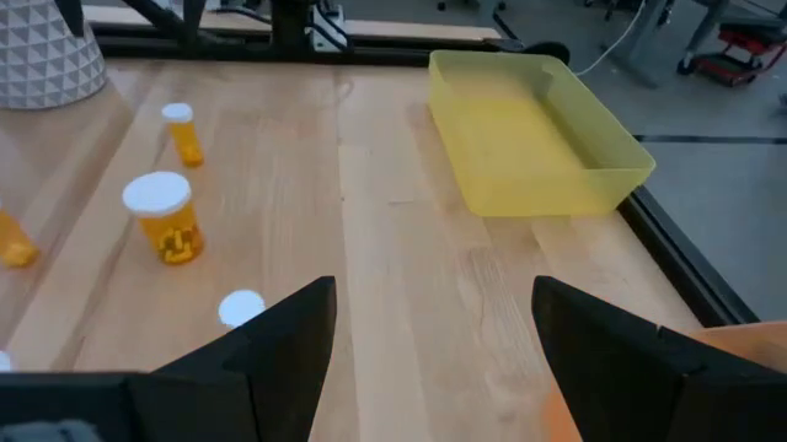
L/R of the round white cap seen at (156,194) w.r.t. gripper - Left
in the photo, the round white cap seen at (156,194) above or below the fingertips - Above
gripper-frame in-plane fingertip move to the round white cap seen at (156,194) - Left: 18.6 cm; down: 2.7 cm
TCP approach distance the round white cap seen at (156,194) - 18.3 cm
